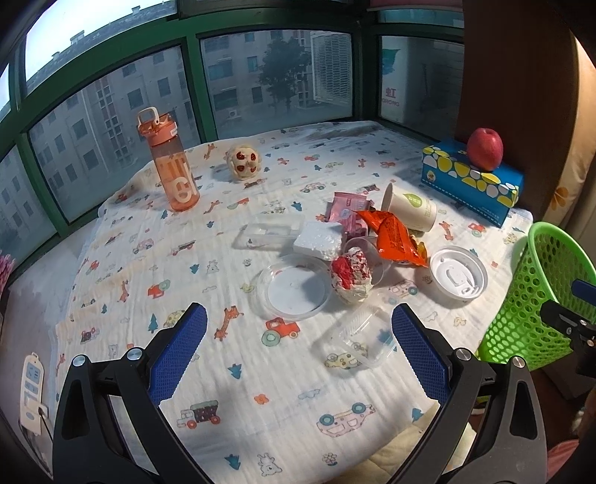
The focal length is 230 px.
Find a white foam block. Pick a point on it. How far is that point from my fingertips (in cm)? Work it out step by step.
Where the fingertips would meet: pixel (299, 300), depth ≈ 13.1 cm
White foam block: pixel (319, 239), depth ≈ 31.1 cm
Forward = object depth - fingertip depth = 31.1 - 13.1 = 18.0 cm
Right of the fingertips ≈ 2.7 cm
Down from the fingertips ≈ -3.6 cm
Distance = √(forward² + right² + down²) = √(18.0² + 2.7² + (-3.6)²) = 18.6 cm
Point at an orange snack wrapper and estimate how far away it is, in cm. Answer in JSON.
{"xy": [396, 244], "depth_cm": 25.3}
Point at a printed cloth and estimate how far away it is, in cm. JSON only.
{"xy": [255, 410], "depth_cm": 18.2}
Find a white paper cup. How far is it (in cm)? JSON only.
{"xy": [417, 212], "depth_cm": 31.5}
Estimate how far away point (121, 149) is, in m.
0.49
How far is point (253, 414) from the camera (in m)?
0.18
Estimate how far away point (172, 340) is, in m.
0.07
